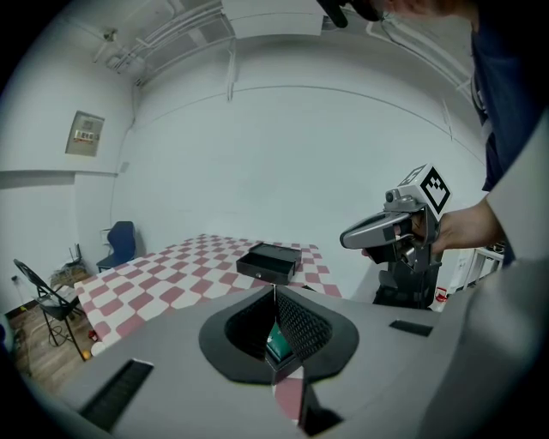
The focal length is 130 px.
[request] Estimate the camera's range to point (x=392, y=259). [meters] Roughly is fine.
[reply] 0.19 meters
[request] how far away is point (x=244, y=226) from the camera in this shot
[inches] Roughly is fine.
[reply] 42 inches
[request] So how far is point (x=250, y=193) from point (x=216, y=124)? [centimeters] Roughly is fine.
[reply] 74 centimeters
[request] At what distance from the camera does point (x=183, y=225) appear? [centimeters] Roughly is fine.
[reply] 116 centimeters
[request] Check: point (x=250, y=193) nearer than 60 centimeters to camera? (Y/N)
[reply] N
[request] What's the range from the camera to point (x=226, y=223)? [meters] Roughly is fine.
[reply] 1.08 meters
